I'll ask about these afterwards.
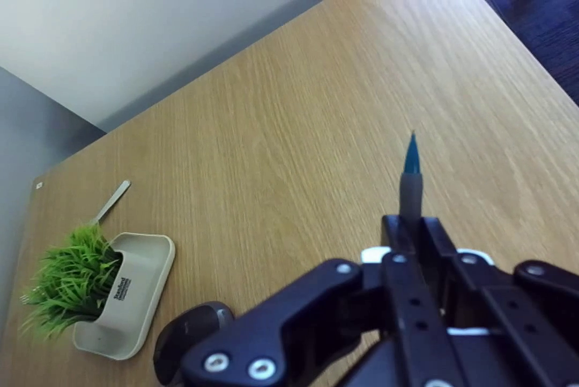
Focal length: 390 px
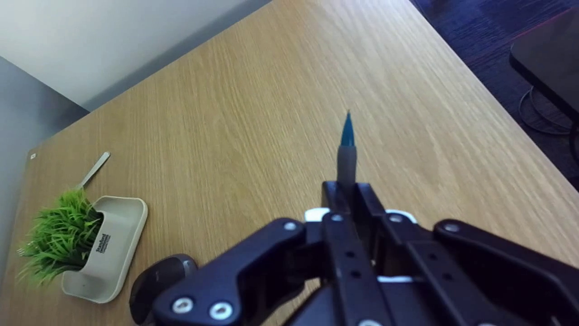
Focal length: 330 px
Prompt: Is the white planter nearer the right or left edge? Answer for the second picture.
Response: left

